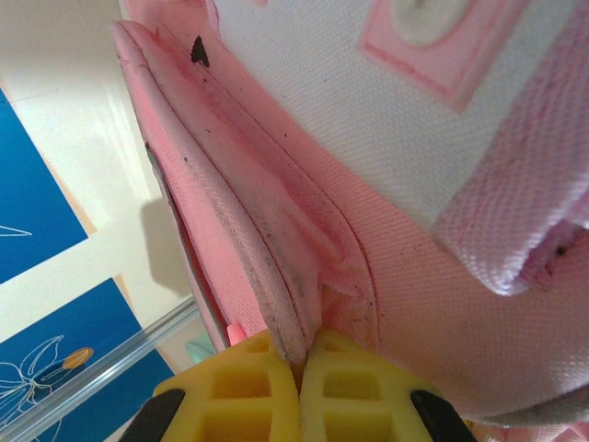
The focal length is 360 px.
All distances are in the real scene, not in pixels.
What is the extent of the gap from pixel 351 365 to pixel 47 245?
0.590 metres

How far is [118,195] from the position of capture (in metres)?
0.561

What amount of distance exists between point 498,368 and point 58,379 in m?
0.909

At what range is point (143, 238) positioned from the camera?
0.663 meters

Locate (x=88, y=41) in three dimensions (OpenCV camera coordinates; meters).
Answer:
(-0.226, -0.198, 0.396)

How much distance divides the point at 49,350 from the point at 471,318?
807 millimetres

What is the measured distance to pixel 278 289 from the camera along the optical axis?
0.075 m

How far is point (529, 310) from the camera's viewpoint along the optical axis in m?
0.072

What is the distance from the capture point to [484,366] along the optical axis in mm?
85

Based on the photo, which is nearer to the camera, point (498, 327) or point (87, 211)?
point (498, 327)

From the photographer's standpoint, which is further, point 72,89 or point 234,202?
point 72,89

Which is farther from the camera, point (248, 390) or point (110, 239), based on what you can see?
point (110, 239)

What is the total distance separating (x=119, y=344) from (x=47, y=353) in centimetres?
17.0

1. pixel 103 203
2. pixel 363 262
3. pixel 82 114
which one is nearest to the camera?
pixel 363 262

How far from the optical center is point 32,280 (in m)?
0.550

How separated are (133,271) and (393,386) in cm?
72.2

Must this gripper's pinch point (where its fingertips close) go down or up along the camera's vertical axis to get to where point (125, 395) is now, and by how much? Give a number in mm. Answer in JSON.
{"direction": "down", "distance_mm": 357}

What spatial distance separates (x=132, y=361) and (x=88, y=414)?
12.9 centimetres

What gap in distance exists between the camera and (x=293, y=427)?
5.5cm

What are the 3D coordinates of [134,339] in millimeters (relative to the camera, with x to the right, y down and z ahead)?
(-377, 282, 858)

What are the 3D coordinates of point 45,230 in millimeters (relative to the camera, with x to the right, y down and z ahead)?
(-353, 14, 512)

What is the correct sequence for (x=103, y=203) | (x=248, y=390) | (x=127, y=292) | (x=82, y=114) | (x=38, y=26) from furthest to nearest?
(x=127, y=292) → (x=103, y=203) → (x=82, y=114) → (x=38, y=26) → (x=248, y=390)

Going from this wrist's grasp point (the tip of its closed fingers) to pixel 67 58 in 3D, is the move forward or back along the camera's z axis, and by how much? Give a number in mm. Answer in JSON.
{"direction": "forward", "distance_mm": 299}

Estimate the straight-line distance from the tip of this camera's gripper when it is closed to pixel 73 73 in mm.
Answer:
448

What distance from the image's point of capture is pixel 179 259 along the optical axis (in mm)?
781

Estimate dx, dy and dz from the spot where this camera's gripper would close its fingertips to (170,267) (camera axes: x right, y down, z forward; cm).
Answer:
(-26.5, 6.7, 68.6)

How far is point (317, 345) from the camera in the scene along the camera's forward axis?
8.1cm
